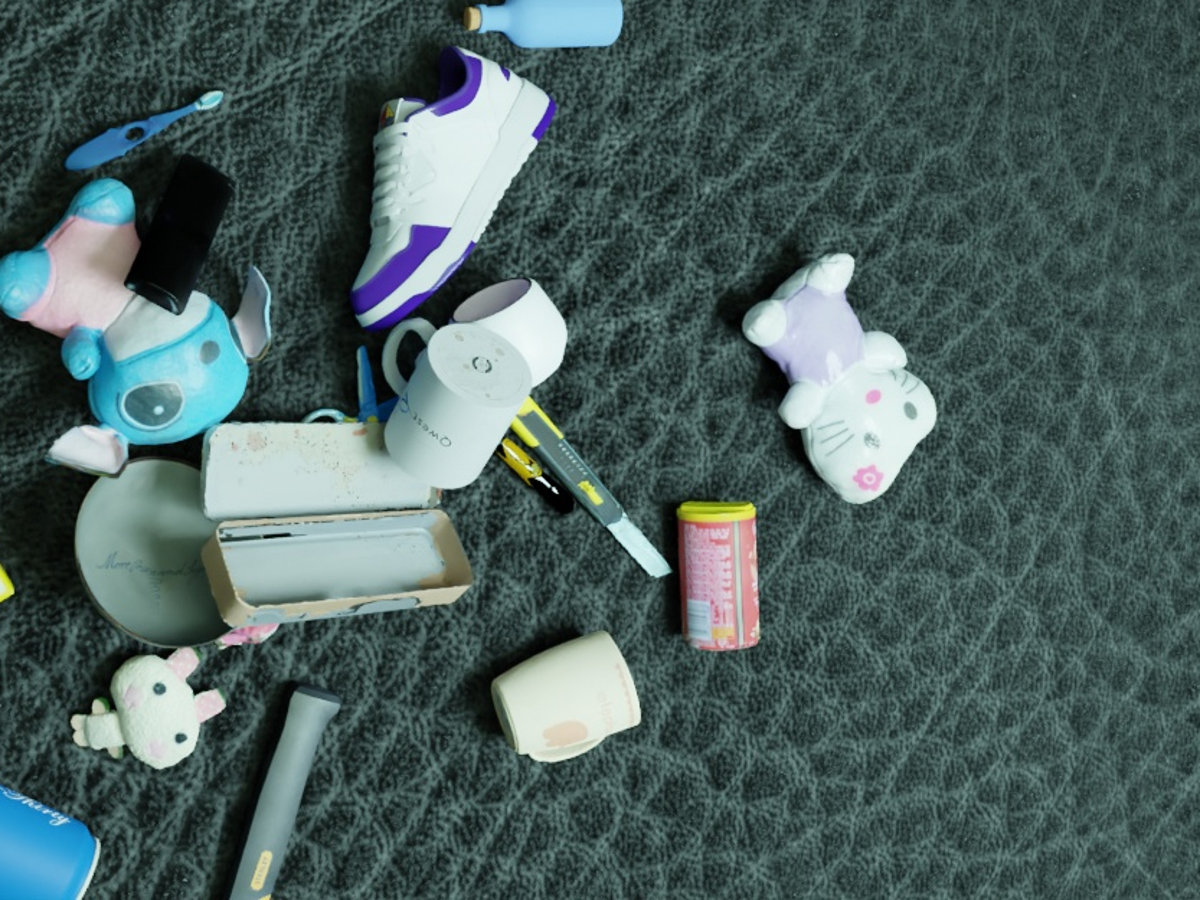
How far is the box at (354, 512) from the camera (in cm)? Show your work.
Edges: (201, 558), (468, 558)
Physical size ≈ 20.2 cm
Size in pixels = 468 − 201 = 267 px
Focal length ≈ 1320 px
Depth = focal length × physical size ÷ size in pixels = 1320 × 20.2 ÷ 267 = 99.9 cm
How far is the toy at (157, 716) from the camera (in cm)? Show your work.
Edges: (192, 648), (96, 750)
Physical size ≈ 10.5 cm
Size in pixels = √((192 − 96)² + (750 − 648)²) = 140 px
Depth = focal length × physical size ÷ size in pixels = 1320 × 10.5 ÷ 140 = 99.0 cm
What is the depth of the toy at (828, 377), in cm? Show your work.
Edges: (784, 281), (897, 477)
Physical size ≈ 20.2 cm
Size in pixels = √((897 − 784)² + (477 − 281)²) = 226 px
Depth = focal length × physical size ÷ size in pixels = 1320 × 20.2 ÷ 226 = 118.0 cm
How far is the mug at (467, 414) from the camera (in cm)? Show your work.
Edges: (459, 324), (459, 489)
Physical size ≈ 12.6 cm
Size in pixels = 489 − 324 = 165 px
Depth = focal length × physical size ÷ size in pixels = 1320 × 12.6 ÷ 165 = 100.8 cm
